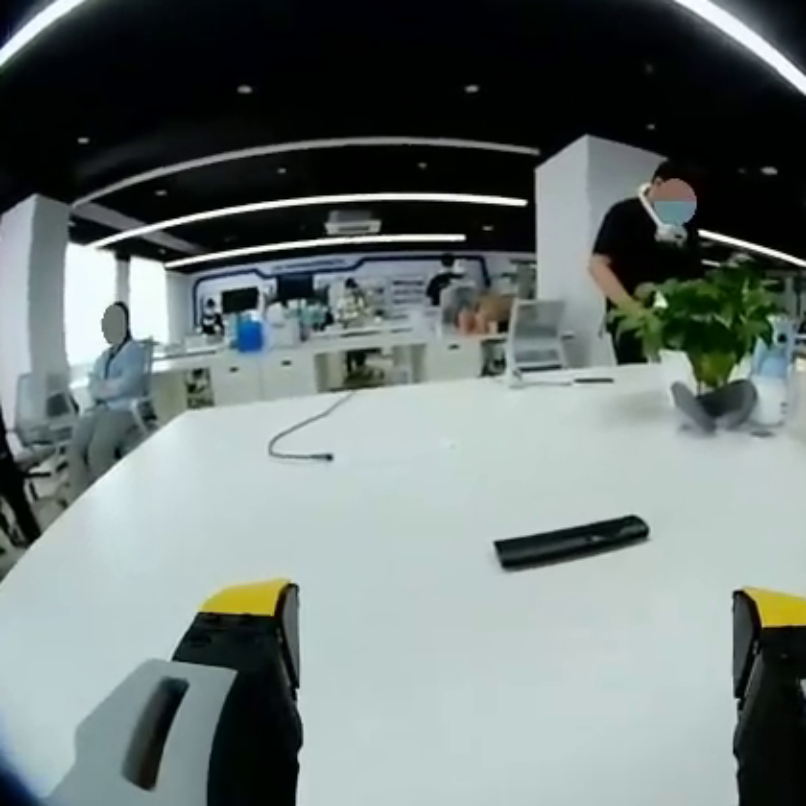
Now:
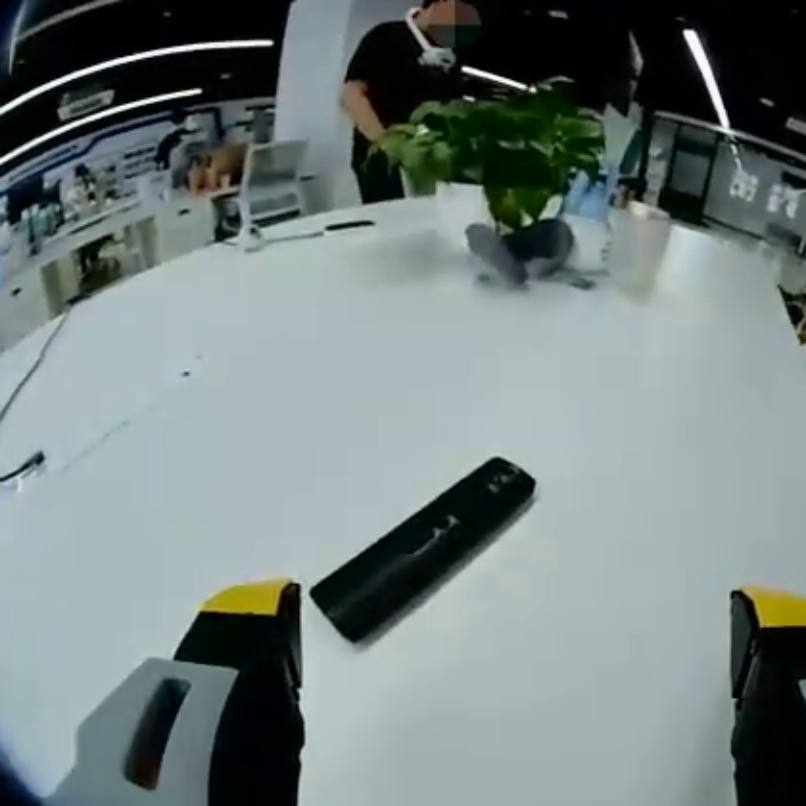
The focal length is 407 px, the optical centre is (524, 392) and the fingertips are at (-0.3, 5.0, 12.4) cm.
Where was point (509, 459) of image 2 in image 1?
[640, 518]
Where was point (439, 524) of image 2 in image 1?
[584, 536]
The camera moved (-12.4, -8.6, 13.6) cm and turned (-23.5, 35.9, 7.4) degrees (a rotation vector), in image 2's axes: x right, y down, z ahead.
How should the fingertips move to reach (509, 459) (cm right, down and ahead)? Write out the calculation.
Same point in image 1: (640, 518)
Lens distortion: too large to triangulate
Depth ~ 28.3 cm
Right of the camera = (x - centre x) * depth / focal length = (509 - 524) * 28.3 / 407 = -1.0 cm
Down from the camera = (y - centre y) * depth / focal length = (459 - 392) * 28.3 / 407 = 4.7 cm
From the fingertips = (right, down, depth) - fingertips = (-1.0, 4.7, 28.3) - (-0.3, 5.0, 12.4) = (-0.7, -0.3, 15.9) cm
Between the fingers? no
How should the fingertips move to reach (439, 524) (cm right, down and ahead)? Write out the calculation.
Same point in image 1: (584, 536)
Lens distortion: small
With the camera's turn undone = (584, 536) rotated by (23.5, -35.9, -7.4) degrees = (322, 372)
Parallax in y = 372 - 524 = -152 px
Pixels from centre = 372 - 392 = -20 px
Depth = (focal length * move down - pixels from centre * move ahead) / parallax = (407 * (-8.6) - (-20) * 13.6) / (-152) = (-3500.2 - (-272)) / (-152) = -3228.2 / (-152) = 21.2 cm
Right of the camera ~ -4.7 cm
Down from the camera ~ 7.3 cm
From the fingertips = (right, down, depth) - fingertips = (-4.7, 7.3, 21.2) - (-0.3, 5.0, 12.4) = (-4.4, 2.3, 8.8) cm
Between the fingers? no
